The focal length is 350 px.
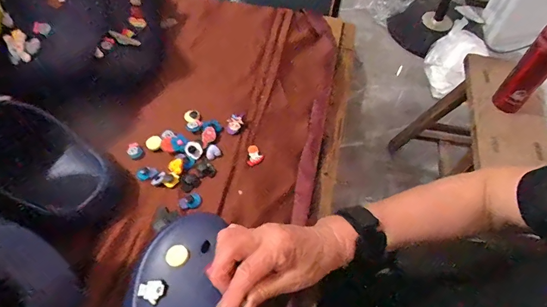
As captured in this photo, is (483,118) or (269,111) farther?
(483,118)

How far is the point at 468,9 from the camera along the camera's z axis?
4.417 feet

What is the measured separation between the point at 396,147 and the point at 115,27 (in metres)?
0.895

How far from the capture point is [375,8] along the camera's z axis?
1414 mm

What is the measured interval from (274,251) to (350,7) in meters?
1.420

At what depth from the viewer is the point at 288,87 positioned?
1.773 ft

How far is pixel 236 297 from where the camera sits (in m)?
0.298

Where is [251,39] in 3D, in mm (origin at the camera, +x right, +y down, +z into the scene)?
(-38, -202, 614)

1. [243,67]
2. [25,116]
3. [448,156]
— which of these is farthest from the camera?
[448,156]

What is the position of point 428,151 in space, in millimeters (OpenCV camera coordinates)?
(498, -7, 1088)

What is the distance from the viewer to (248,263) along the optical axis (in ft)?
1.000

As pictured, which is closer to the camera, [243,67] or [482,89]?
[243,67]

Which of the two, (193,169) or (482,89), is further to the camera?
(482,89)

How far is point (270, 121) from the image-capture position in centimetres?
50.5

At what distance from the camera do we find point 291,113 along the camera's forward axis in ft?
1.657

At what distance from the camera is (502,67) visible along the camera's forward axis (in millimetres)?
730

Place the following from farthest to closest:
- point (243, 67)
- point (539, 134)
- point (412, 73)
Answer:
point (412, 73), point (539, 134), point (243, 67)

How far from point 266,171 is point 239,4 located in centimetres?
36.7

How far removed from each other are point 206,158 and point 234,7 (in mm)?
337

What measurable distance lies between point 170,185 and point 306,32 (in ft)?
1.132

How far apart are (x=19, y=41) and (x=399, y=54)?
51.99 inches

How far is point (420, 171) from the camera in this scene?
44.94 inches

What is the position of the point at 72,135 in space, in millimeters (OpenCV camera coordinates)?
(-243, -23, 442)
